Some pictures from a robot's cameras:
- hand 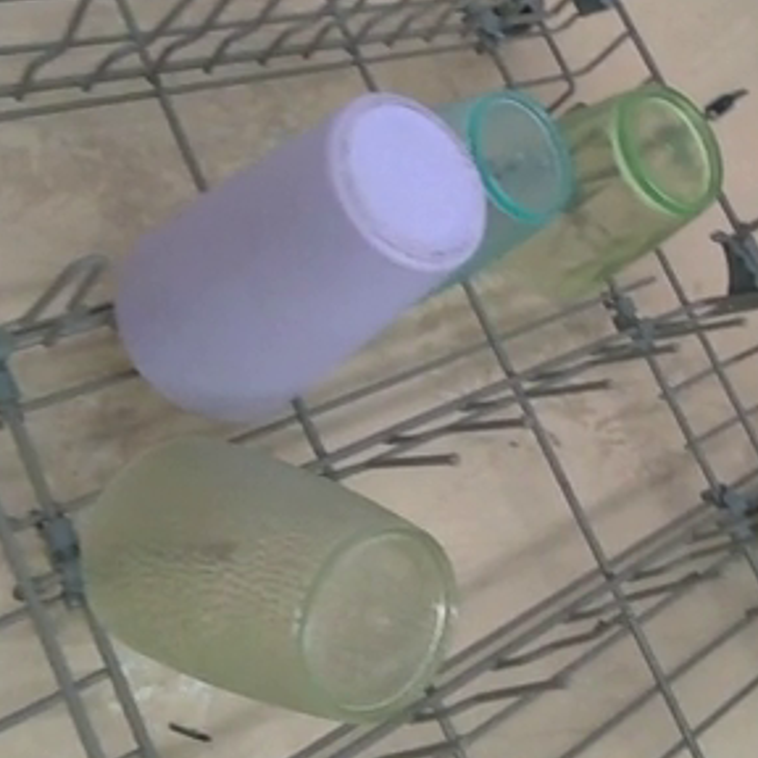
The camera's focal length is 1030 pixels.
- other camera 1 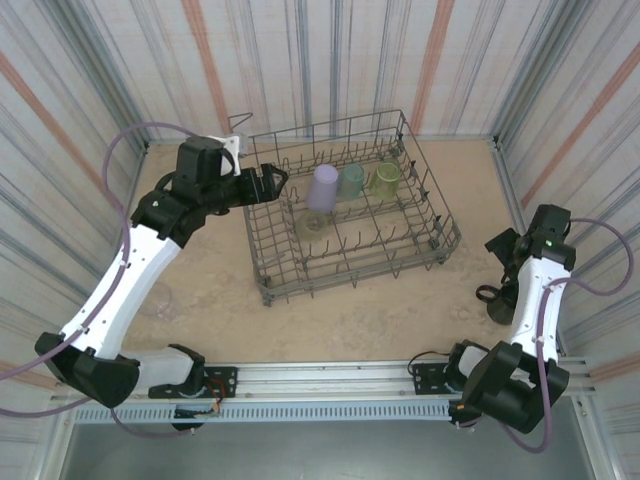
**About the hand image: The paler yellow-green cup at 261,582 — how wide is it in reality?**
2.7 inches

